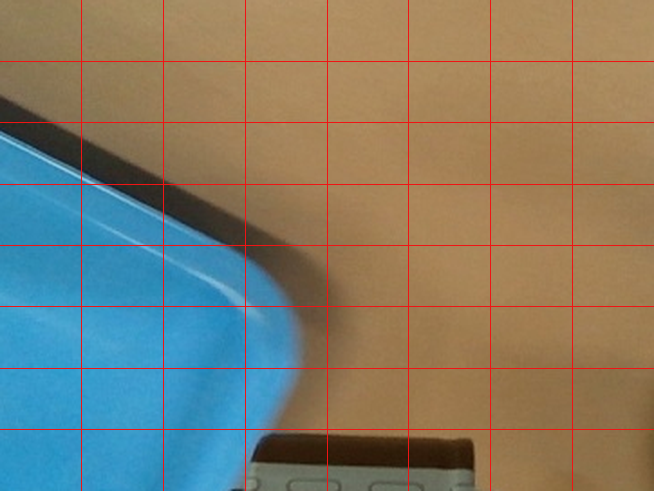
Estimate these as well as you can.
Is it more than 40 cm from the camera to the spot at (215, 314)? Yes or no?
No
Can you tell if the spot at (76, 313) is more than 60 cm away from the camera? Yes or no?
No
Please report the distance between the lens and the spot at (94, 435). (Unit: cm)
30.0
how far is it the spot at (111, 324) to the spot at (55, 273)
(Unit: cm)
2.8
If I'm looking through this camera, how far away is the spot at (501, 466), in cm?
27.4
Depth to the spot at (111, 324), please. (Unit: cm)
28.3
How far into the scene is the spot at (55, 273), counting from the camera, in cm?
28.1
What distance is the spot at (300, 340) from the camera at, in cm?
27.2
